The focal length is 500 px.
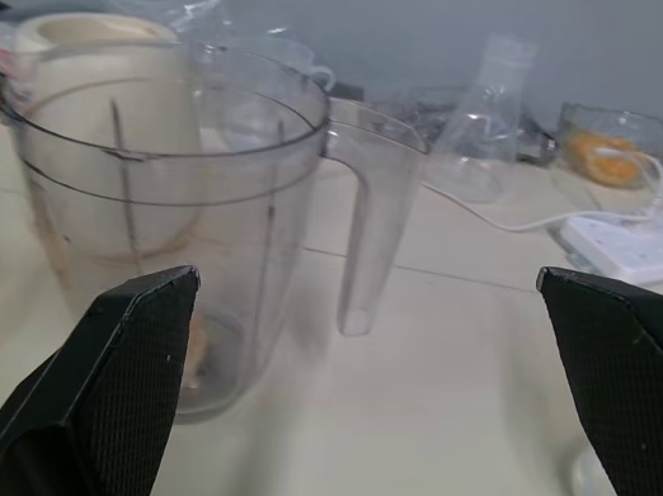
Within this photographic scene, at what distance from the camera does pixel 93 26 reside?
38.8 cm

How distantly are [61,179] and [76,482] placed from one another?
13.4cm

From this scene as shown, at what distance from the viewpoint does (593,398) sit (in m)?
0.08

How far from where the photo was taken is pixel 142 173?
0.16m

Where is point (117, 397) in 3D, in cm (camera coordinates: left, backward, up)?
(2.7, -6.4, -1.9)

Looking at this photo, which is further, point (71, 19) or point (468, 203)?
point (468, 203)

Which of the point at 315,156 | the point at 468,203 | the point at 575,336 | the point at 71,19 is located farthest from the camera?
the point at 468,203

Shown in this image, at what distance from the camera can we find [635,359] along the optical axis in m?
0.07

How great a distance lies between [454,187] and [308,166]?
15.36 inches

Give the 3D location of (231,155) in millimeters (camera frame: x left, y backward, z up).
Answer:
(33, -168, 31)

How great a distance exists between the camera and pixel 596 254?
1.546 ft

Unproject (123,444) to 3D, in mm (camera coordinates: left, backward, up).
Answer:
(27, -66, -26)

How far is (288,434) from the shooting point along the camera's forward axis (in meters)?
0.29

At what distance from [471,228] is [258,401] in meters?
0.30

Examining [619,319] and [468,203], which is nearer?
[619,319]

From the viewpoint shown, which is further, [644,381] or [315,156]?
[315,156]

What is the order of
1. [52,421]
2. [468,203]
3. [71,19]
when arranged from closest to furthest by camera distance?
[52,421] < [71,19] < [468,203]

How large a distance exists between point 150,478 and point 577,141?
27.02 inches

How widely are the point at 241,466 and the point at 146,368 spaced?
22.5 cm

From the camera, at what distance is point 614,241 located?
487 mm

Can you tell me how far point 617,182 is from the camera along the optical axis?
0.64 meters

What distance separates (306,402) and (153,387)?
0.25m

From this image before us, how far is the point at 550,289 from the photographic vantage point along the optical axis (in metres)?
0.10
